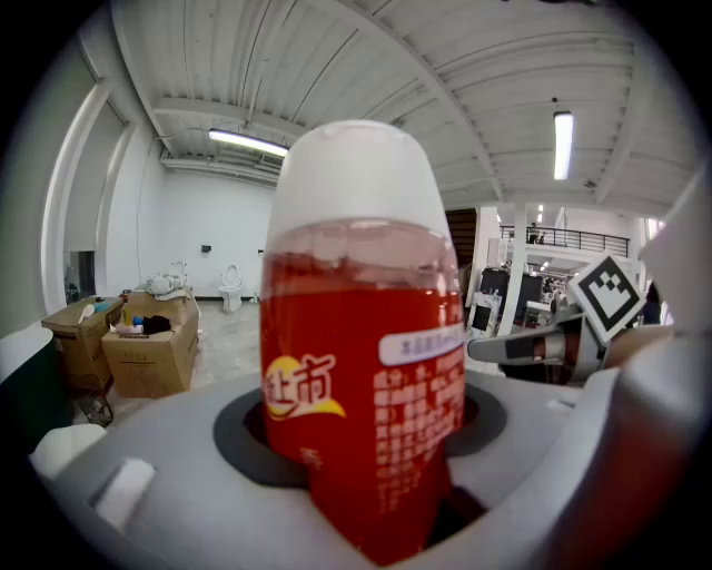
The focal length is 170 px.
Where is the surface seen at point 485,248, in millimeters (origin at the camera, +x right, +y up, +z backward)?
(3044, 828, -3468)

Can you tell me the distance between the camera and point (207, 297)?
8.469ft

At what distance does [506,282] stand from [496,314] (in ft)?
2.716

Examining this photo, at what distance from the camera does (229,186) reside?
98.95 inches

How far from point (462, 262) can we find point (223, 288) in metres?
5.972

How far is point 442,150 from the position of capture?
1927 mm

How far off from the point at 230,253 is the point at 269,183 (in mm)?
1620

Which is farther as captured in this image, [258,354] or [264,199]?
[264,199]

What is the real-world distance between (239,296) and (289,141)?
2810mm

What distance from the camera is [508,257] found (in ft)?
11.974

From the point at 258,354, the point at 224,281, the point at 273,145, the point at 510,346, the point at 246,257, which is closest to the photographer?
the point at 510,346

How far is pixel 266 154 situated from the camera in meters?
2.152

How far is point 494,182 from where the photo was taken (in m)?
2.061

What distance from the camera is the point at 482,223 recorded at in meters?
3.293

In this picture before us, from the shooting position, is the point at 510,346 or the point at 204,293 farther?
the point at 204,293

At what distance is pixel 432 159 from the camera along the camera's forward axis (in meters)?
2.196

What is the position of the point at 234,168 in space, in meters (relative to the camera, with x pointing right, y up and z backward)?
(-2.184, 1.994, -2.177)
